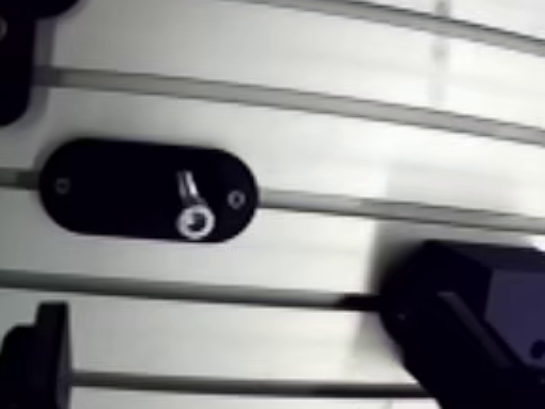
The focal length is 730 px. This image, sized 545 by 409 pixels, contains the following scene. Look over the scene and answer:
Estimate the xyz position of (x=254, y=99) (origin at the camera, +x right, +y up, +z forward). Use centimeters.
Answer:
(-0.8, 5.2, 36.2)

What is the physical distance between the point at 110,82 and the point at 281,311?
0.475 ft

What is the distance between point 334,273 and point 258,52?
120mm

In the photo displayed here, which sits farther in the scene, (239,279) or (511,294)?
(239,279)

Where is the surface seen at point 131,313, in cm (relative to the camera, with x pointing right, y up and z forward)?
(-7.0, -5.4, 35.6)

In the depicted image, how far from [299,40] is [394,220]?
0.349ft

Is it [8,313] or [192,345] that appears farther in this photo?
[192,345]

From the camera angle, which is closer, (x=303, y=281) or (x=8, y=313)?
(x=8, y=313)

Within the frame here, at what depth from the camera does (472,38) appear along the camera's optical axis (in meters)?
0.383

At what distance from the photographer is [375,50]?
1.203ft

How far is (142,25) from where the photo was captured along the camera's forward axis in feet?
1.105

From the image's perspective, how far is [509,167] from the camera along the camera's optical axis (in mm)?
398

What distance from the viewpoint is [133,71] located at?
33.9 cm

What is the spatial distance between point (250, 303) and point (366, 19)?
158 millimetres

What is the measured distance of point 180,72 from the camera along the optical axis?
34.5 cm

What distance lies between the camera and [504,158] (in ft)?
1.298

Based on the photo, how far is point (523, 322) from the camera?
1.088 ft
